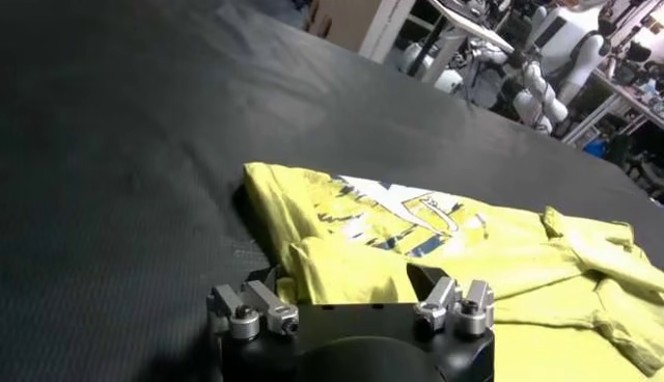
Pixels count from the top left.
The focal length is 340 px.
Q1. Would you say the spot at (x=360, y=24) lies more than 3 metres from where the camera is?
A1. No.

